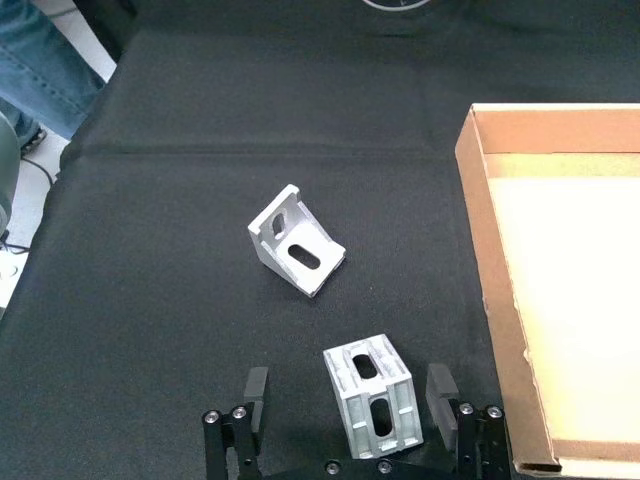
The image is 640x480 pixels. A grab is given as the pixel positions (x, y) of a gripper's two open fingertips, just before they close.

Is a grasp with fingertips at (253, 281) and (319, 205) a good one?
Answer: Yes

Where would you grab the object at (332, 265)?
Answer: [[255, 286], [321, 203]]

